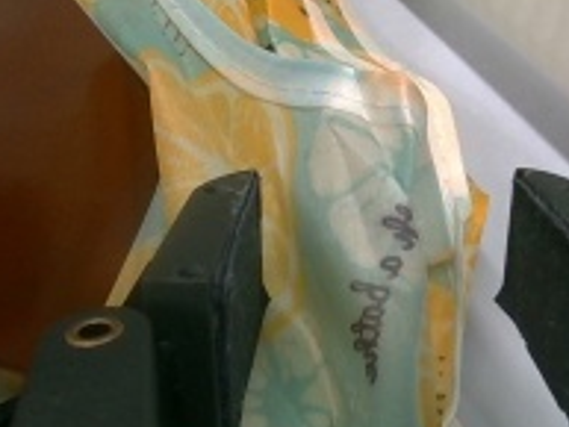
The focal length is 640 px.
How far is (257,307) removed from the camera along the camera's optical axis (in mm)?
89

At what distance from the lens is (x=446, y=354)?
0.094 m

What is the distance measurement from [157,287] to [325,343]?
0.111ft

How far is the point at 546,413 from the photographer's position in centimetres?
12.4

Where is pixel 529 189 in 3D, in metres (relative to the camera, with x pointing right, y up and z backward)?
(0.036, 0.003, -0.090)

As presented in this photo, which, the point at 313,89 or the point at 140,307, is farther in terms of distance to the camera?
the point at 313,89

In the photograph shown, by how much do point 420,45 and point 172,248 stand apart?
0.124m

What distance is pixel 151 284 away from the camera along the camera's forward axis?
0.230 ft

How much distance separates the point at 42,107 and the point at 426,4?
12.4 cm

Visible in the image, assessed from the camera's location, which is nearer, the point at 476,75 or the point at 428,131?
the point at 428,131

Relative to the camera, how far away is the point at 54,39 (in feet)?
0.325

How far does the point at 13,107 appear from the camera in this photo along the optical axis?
3.64 inches

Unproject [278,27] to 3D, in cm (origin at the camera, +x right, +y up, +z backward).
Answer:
(-0.1, 3.8, -13.2)

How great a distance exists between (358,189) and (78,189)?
44mm

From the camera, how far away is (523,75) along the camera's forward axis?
0.163m

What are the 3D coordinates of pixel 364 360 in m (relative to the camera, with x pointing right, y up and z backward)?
(0.011, -0.020, -0.088)

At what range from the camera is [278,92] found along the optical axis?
0.109 metres

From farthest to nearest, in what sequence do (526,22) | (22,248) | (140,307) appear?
(526,22) → (22,248) → (140,307)

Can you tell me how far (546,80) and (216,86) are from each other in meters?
0.092

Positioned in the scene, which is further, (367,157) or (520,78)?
(520,78)

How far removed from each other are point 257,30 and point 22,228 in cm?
6.3

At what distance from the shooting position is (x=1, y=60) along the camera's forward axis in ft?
0.297

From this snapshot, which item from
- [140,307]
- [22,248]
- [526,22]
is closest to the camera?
[140,307]
